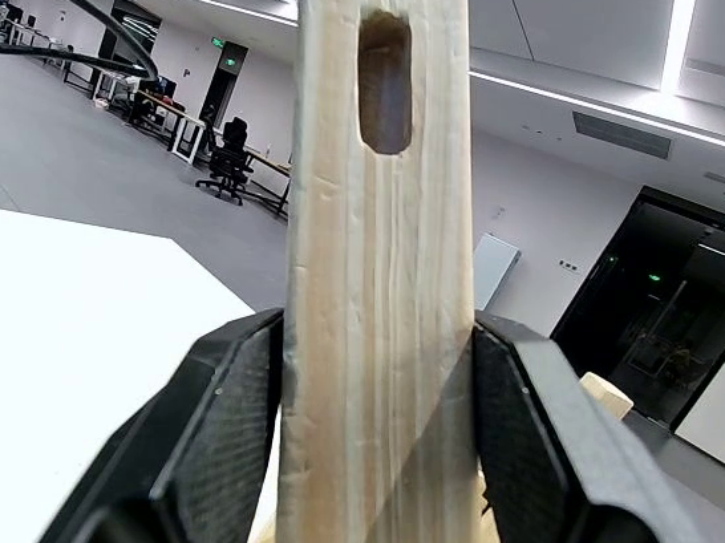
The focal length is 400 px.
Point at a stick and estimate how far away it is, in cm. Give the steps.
Position in the image: (376, 486)
Endpoints: (290, 268), (470, 268)
Size in the image = 470 - 290 = 180 px
Actual size ≈ 4.0 cm
Depth = focal length * actual size / size in the image = 400 * 4.0 / 180 = 8.9 cm
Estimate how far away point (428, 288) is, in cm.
8.8
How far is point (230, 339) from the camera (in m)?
0.074
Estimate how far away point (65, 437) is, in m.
0.307
